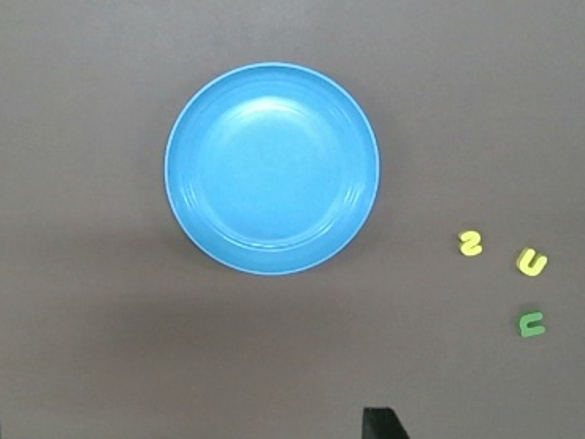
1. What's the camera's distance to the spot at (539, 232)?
63.4 centimetres
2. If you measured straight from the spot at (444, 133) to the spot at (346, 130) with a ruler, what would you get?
9.8 centimetres
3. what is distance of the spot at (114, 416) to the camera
62.5 centimetres
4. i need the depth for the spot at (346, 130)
57.9 centimetres
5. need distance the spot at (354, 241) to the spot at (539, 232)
18.3 centimetres
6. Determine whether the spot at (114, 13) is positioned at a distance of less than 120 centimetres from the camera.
Yes
